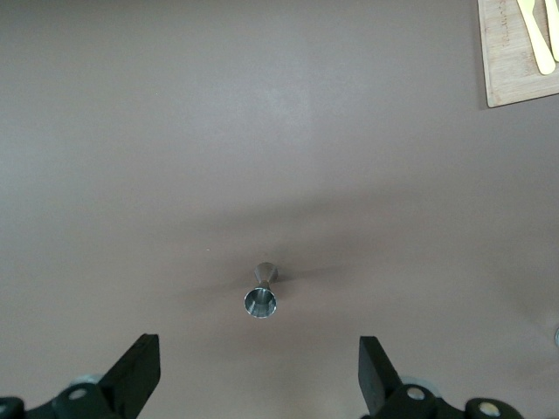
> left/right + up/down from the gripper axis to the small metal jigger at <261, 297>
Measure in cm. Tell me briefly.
It's 2.3 cm to the left and 10.2 cm down.
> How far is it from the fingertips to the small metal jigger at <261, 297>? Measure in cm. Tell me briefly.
The gap is 37.6 cm.
